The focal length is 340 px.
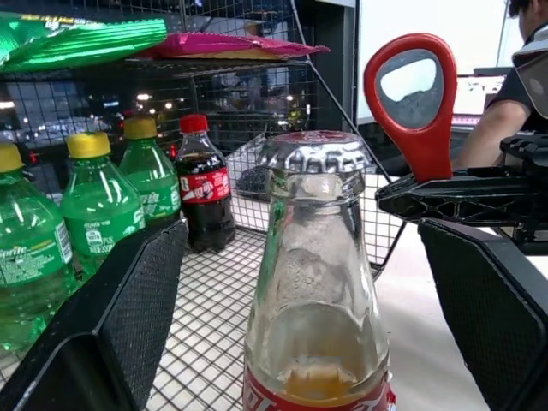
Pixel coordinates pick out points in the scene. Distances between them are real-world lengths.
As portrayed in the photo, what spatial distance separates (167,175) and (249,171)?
1.005ft

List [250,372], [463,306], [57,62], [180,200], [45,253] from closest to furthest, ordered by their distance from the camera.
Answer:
[463,306]
[250,372]
[57,62]
[45,253]
[180,200]

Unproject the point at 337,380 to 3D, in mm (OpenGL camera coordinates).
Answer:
(18, -53, -103)

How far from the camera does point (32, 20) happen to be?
6.11 inches

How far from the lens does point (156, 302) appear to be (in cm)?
7.7

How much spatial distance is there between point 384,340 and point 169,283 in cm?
7.0

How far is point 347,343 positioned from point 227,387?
0.530 feet

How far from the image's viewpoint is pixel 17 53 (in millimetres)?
139

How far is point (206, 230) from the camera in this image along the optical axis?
39.3cm

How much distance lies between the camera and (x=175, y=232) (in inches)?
3.70

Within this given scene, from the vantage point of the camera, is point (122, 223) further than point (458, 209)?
Yes

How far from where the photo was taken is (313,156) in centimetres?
9.4

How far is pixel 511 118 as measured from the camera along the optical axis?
0.798 m

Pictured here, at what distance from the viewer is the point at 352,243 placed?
0.100m

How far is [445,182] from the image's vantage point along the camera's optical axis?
0.557ft

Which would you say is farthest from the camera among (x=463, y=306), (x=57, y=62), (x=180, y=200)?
(x=180, y=200)

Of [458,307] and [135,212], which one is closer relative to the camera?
[458,307]

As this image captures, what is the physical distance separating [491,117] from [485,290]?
0.913 metres

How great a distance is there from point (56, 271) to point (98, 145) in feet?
0.325

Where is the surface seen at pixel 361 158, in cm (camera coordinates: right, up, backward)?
(2.3, 1.3, -9.6)

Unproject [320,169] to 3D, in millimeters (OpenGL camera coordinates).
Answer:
(11, 10, -94)

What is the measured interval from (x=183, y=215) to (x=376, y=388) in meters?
0.322

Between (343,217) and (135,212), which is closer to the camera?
(343,217)
